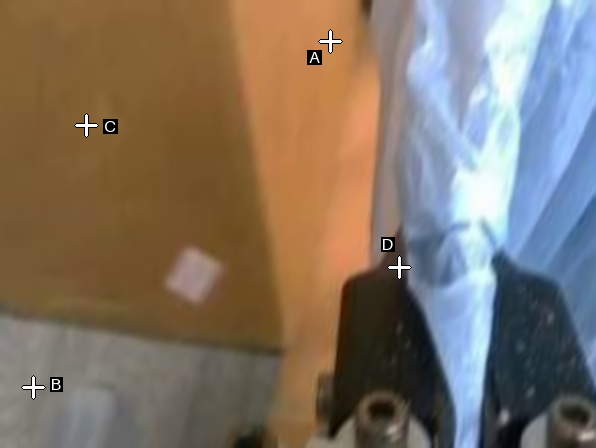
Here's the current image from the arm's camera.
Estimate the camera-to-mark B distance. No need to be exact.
Estimated at 551 mm.
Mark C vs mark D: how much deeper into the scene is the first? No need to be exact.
Looks like 302 mm.
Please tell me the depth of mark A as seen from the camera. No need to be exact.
Around 572 mm.
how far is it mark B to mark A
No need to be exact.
They're about 322 mm apart.
